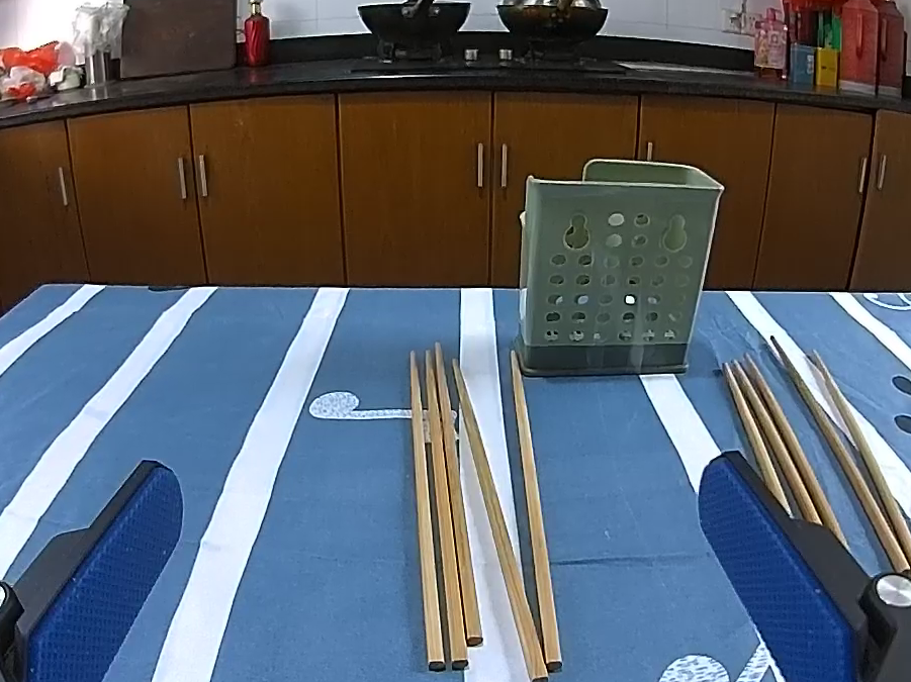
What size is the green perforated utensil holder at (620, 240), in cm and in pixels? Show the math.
True size: about 15.4 cm
Opposite edges: (614, 371), (624, 160)
Size in pixels = sqrt((624 - 614)^2 + (371 - 160)^2) = 211 px
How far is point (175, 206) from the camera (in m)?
1.524
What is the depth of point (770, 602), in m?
0.078
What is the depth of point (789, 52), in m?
1.839
